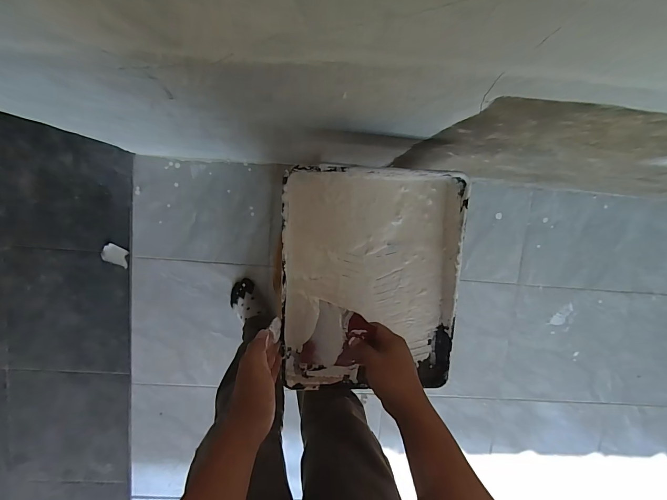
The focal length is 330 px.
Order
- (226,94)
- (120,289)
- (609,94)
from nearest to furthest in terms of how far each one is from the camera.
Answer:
(609,94), (226,94), (120,289)

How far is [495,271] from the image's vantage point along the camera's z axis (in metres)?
1.037

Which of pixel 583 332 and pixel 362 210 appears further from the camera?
pixel 583 332

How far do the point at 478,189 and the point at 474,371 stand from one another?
1.885 ft

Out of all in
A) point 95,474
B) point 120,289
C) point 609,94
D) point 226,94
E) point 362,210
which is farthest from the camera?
point 95,474

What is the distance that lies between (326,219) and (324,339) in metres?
0.186

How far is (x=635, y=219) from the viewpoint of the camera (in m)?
1.022

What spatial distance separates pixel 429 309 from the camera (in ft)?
1.843

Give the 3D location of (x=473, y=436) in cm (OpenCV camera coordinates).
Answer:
(46.3, 61.7, 109.9)

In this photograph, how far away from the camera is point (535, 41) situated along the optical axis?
201 millimetres

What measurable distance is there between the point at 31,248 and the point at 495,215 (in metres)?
1.388

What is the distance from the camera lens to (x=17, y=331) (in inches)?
40.33

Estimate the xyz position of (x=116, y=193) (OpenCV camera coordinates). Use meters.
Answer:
(-0.647, -0.170, 0.997)

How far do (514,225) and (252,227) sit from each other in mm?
792

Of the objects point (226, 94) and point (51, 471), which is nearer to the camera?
point (226, 94)

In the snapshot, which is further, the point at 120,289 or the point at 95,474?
the point at 95,474

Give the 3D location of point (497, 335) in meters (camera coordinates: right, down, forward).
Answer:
(0.529, 0.278, 1.074)

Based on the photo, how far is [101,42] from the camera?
0.261m

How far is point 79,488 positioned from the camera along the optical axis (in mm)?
1119

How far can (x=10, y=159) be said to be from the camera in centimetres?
94.6

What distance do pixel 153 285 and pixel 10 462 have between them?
781mm

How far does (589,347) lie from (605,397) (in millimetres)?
204

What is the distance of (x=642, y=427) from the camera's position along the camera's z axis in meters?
1.128
